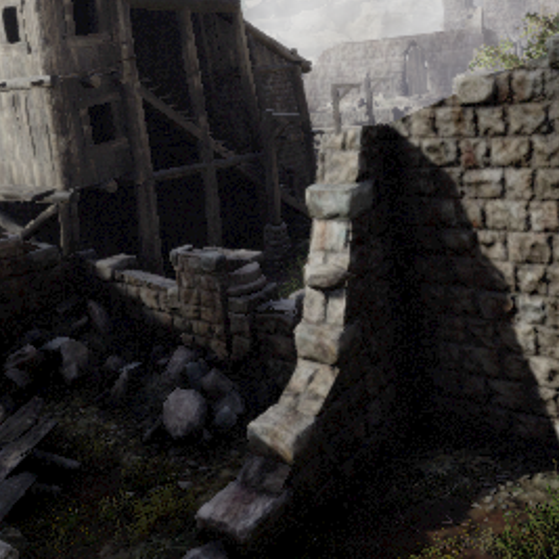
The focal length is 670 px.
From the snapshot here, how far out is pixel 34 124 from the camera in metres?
17.4

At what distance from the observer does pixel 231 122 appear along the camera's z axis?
23984mm

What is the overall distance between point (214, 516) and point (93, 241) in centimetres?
1307

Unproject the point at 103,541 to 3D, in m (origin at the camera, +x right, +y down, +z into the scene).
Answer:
(-2.30, 3.38, 10.57)

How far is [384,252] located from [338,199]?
1.35 m

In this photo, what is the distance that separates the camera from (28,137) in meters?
17.6

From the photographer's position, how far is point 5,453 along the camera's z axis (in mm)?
12136

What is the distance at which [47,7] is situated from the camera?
16215mm

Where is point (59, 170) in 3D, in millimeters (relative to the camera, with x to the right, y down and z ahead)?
(-5363, -2834, 17141)

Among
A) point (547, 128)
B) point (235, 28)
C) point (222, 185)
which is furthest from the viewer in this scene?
point (222, 185)

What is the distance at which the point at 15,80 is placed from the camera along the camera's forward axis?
1732cm

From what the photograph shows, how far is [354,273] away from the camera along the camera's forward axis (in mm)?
10079

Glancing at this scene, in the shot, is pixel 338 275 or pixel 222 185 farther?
pixel 222 185

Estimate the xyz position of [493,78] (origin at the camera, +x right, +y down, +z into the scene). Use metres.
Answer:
(3.08, -2.89, 9.03)

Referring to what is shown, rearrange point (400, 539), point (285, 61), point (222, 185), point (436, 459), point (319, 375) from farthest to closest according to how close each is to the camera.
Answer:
point (285, 61), point (222, 185), point (436, 459), point (319, 375), point (400, 539)

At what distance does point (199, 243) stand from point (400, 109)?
25487 mm

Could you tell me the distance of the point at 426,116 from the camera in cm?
999

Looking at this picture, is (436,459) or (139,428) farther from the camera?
(139,428)

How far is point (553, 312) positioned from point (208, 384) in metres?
6.58

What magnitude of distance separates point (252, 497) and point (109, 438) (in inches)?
185

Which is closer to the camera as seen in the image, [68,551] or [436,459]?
[68,551]

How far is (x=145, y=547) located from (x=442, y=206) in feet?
20.5

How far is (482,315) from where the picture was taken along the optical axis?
34.5 ft
